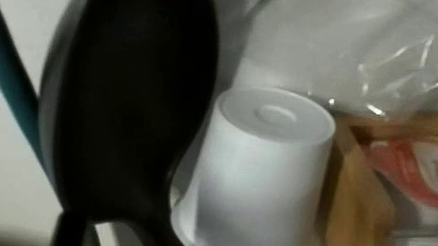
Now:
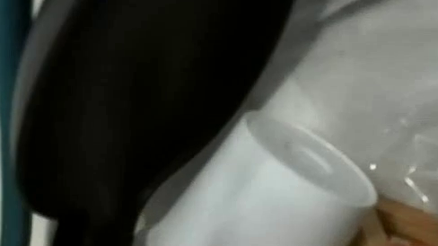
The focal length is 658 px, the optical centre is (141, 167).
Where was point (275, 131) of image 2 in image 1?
[246, 101]
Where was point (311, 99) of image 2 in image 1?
[266, 66]
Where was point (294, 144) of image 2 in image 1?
[263, 106]
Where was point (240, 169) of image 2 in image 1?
[225, 143]
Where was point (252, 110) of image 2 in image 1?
[223, 92]
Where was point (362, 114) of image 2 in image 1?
[310, 62]
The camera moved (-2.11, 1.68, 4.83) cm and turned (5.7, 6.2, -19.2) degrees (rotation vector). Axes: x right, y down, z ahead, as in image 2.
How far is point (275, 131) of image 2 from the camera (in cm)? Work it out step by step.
In image 1: (246, 101)
Lens distortion: small
Without the rotation = (246, 101) rotated by (-5.7, -6.2, 19.2) degrees = (180, 192)
Parallax in x = 180 − 275 = -95 px
Pixels from centre = 180 − 141 = 39 px
Depth = (focal length × move right − pixels from centre × move ahead) ÷ parallax = (658 × (-2.11) − 39 × 4.83) ÷ (-95) = (-1388.38 − 188.37) ÷ (-95) = -1576.75 ÷ (-95) = 16.6 cm
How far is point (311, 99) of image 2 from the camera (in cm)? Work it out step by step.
In image 1: (266, 66)
Lens distortion: small
Without the rotation = (266, 66) rotated by (-5.7, -6.2, 19.2) degrees = (209, 166)
Parallax in x = 209 − 311 = -102 px
Pixels from centre = 209 − 141 = 68 px
Depth = (focal length × move right − pixels from centre × move ahead) ÷ parallax = (658 × (-2.11) − 68 × 4.83) ÷ (-102) = (-1388.38 − 328.44) ÷ (-102) = -1716.82 ÷ (-102) = 16.8 cm
